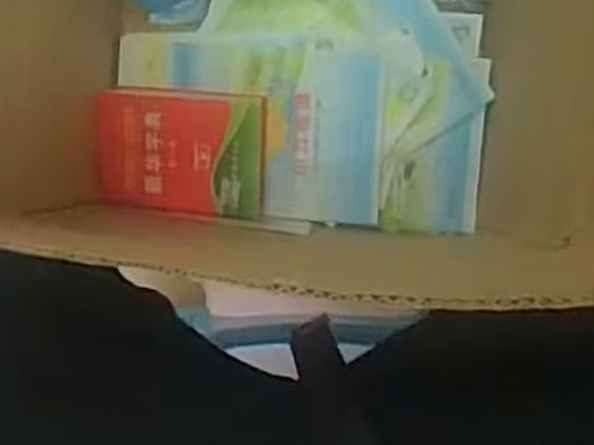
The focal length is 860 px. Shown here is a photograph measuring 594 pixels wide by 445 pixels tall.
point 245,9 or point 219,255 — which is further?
point 245,9

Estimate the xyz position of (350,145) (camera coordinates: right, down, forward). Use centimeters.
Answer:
(4.4, -6.6, 72.3)

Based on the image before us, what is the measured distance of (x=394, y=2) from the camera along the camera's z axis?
70.4 centimetres

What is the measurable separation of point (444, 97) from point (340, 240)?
0.542ft

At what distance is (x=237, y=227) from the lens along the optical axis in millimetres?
667

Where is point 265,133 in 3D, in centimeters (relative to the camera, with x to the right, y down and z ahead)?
(-2.6, -7.5, 71.5)

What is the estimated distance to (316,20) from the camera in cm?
70.0

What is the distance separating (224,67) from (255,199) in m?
0.113

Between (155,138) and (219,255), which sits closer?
(219,255)

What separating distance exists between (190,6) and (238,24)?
5.9cm

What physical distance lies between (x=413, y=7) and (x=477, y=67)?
0.242ft

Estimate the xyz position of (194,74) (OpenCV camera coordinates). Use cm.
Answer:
(-8.6, -12.5, 71.2)

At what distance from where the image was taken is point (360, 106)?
0.717 metres

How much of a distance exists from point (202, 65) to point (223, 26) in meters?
0.038

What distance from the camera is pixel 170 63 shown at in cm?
71.7

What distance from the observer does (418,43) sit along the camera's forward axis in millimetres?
710

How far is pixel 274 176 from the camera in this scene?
72.2 centimetres

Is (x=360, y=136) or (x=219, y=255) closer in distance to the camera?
(x=219, y=255)

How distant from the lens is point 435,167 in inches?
29.14

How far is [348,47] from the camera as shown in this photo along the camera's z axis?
27.75 inches

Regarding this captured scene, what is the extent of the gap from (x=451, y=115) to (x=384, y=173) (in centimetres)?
7.3
